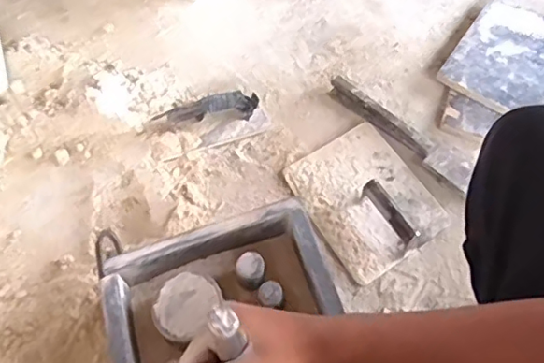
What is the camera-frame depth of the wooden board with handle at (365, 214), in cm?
79.5
